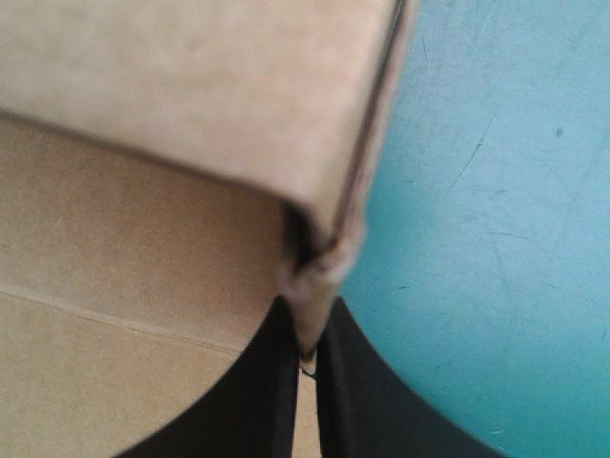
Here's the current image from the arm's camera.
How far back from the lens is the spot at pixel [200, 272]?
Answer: 23.6 cm
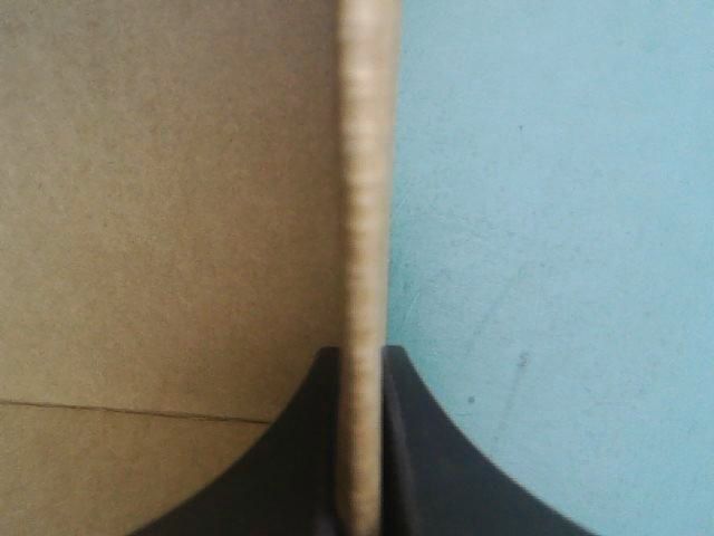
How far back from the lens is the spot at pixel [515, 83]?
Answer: 36.2 cm
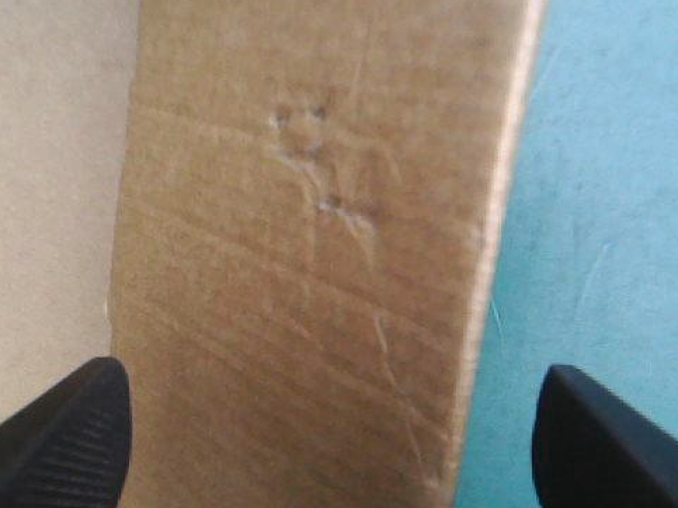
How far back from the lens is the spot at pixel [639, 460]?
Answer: 9.0 cm
